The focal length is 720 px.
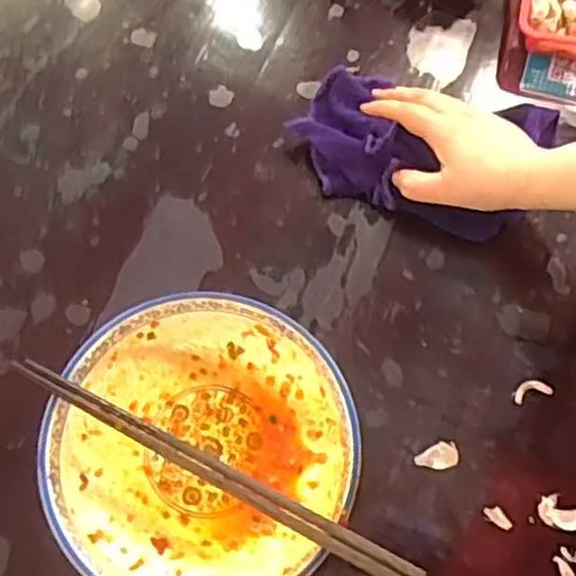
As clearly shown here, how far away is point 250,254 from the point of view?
56.1 cm

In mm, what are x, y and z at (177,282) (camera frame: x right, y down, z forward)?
(-84, -4, 547)

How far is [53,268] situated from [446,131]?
316 millimetres

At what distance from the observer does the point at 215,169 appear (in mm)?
579

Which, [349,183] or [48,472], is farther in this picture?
[349,183]

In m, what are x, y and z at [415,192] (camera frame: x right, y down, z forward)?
(0.095, -0.071, 0.534)

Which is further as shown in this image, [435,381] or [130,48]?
[130,48]

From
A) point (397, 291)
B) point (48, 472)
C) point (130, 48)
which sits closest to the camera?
point (48, 472)

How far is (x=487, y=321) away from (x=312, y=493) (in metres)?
0.182

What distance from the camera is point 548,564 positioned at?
486 mm

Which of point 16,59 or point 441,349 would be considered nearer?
point 441,349

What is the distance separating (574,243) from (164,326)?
12.67 inches

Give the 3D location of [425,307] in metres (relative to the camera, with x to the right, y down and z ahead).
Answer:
(0.103, 0.015, 0.545)

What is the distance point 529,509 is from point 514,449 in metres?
0.040

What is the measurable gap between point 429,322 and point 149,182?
246mm

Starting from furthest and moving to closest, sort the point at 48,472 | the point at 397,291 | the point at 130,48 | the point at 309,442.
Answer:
1. the point at 130,48
2. the point at 397,291
3. the point at 309,442
4. the point at 48,472

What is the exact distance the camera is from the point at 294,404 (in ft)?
1.665

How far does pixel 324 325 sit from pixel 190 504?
0.519 ft

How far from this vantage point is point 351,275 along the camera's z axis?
1.826 ft

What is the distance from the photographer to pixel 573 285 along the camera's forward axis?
55.3 centimetres

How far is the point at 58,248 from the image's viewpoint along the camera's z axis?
56.0 centimetres

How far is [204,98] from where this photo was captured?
1.966 ft

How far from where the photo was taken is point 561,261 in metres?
0.558
